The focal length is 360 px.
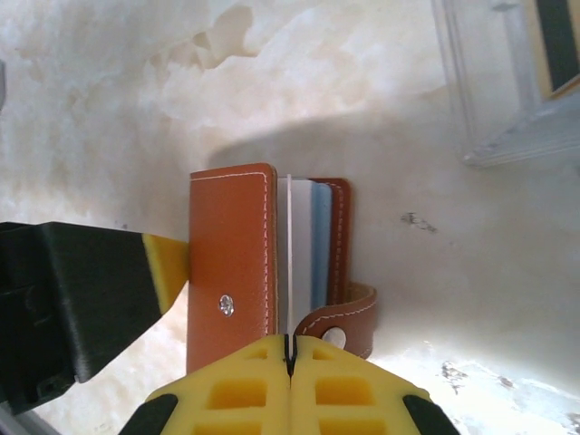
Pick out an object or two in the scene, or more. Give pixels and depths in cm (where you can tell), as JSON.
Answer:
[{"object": "thin pale-edged credit card", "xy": [288, 263], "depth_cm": 12.0}, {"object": "clear plastic box", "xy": [507, 82]}]

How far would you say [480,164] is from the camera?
4.59 inches

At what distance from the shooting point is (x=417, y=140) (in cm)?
12.7

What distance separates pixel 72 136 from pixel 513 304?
0.285m

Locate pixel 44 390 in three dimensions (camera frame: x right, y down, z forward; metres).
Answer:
(-0.086, 0.059, 0.124)

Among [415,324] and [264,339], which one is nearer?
[264,339]

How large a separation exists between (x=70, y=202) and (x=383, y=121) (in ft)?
0.779

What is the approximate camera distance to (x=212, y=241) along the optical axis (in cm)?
14.4

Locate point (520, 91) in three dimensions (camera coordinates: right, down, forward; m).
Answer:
(0.072, -0.040, 0.110)

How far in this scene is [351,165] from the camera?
0.141 m

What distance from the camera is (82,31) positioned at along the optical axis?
0.246 metres

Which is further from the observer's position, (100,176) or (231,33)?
(100,176)

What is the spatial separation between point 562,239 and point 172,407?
4.49 inches

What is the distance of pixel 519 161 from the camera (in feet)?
0.363

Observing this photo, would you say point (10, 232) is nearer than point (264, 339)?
No

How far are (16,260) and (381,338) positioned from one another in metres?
0.133

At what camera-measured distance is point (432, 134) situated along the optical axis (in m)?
0.124

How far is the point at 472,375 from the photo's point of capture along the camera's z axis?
0.120 metres
